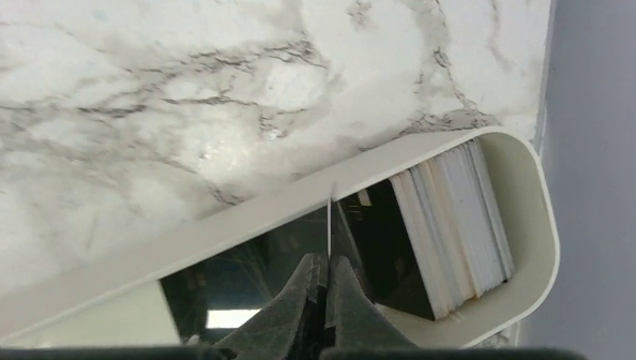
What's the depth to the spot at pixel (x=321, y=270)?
Roughly 12.5 cm.

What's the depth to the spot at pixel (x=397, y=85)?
Roughly 28.9 cm.

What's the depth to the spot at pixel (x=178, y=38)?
Roughly 25.0 cm.

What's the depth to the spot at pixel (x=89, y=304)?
Roughly 21.3 cm.

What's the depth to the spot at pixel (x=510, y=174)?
Roughly 24.0 cm.

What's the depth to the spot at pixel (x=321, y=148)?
Roughly 27.7 cm.

